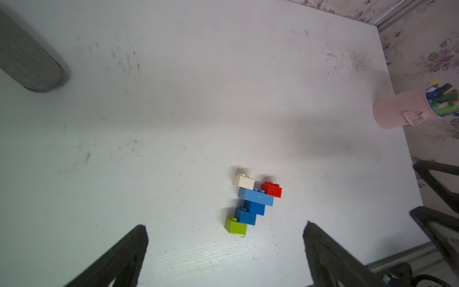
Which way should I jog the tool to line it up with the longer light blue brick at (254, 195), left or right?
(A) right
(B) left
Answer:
A
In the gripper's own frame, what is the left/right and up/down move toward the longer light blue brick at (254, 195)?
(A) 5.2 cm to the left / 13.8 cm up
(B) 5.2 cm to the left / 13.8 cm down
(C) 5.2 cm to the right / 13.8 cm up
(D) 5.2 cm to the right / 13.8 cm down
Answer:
D
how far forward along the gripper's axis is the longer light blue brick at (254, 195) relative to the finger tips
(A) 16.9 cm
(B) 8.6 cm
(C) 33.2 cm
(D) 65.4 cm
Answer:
A
